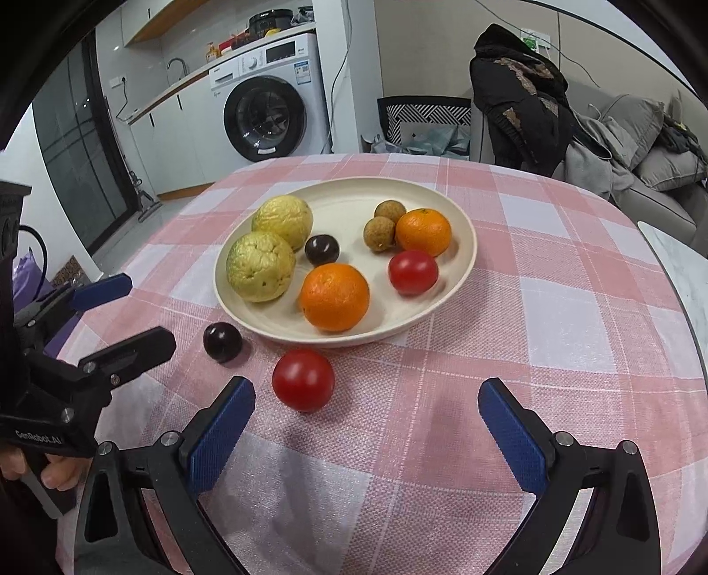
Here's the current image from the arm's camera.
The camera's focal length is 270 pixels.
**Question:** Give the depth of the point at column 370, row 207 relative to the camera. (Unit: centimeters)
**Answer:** 24.8

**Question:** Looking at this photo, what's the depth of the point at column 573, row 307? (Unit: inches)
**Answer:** 6.1

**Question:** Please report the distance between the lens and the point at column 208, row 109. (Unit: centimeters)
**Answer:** 102.4

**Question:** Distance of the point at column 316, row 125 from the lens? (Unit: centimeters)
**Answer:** 99.2

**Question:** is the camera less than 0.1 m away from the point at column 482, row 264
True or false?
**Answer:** false

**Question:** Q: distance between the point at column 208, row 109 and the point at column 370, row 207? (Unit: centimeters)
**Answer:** 155.9

